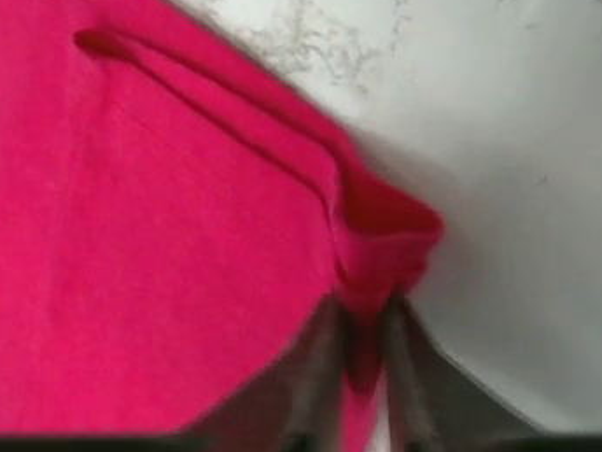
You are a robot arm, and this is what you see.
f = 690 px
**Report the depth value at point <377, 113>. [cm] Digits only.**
14.8

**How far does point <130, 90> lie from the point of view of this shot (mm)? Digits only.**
198

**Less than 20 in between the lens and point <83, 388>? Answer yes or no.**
Yes

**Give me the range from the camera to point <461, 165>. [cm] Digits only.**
13.7

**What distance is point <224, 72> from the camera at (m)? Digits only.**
0.174

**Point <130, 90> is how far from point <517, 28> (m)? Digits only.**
0.115

